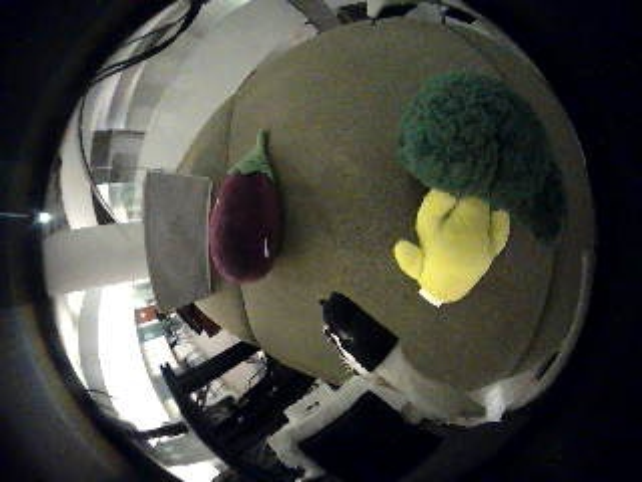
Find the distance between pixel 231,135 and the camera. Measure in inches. 11.2 in from the camera.
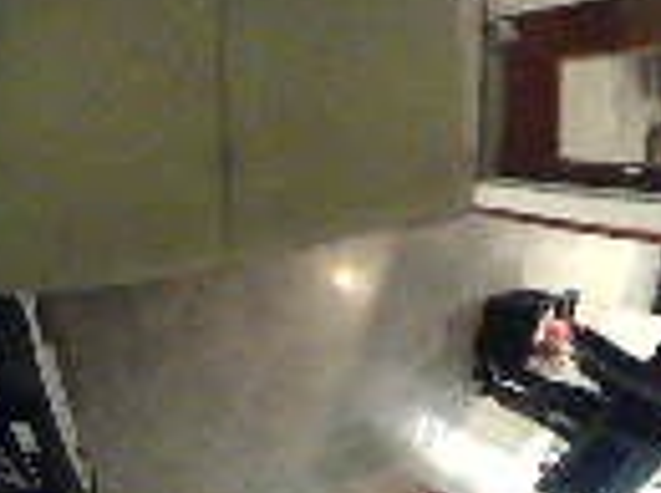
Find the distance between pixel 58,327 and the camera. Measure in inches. 34.8 in from the camera.
